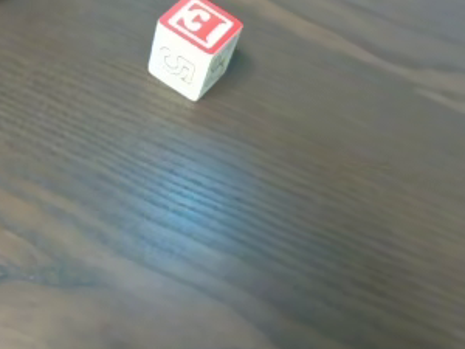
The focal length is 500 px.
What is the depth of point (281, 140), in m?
0.244
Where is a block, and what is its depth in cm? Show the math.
Position in the image: (199, 30)
Endpoints: (167, 85), (216, 6)
Size in pixels = sqrt((216 - 167)^2 + (85 - 6)^2) = 93 px
Actual size: about 4.1 cm
Depth = focal length * actual size / size in pixels = 500 * 4.1 / 93 = 22.0 cm
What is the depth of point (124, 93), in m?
0.235
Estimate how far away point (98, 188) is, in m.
0.210
